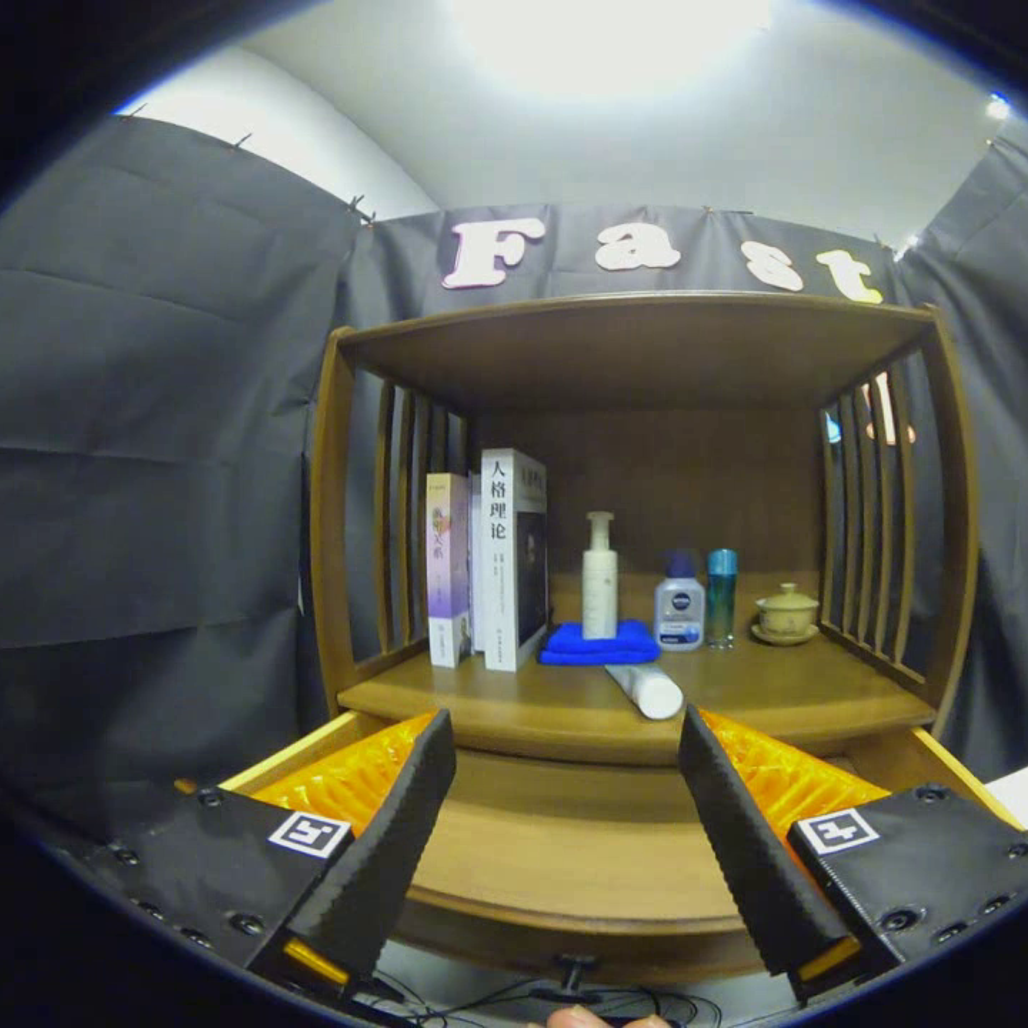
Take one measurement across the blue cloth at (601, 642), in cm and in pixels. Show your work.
True size ≈ 12.4 cm
Endpoints: (545, 645), (655, 640)
Size in pixels = sqrt((655 - 545)^2 + (645 - 640)^2) = 110 px
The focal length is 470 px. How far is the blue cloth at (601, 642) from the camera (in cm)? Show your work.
Depth = focal length * true size / size in pixels = 470 * 12.4 / 110 = 53.0 cm
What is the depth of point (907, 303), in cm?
107.2
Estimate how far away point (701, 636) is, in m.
0.55
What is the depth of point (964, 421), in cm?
26.7
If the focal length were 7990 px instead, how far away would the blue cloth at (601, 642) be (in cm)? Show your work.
Depth = focal length * true size / size in pixels = 7990 * 12.4 / 110 = 900.7 cm
